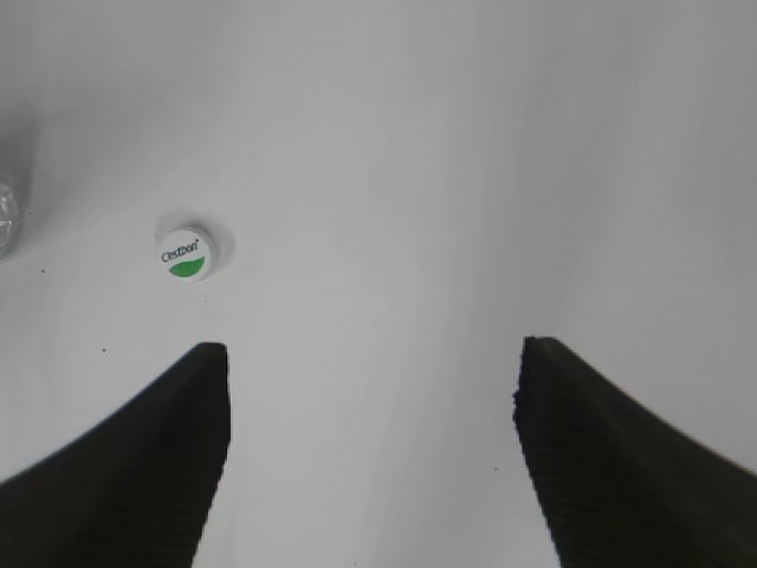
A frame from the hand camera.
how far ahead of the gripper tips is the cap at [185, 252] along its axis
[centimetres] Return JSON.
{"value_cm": 19.8}
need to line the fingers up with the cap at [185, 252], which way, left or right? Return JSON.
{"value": "left"}
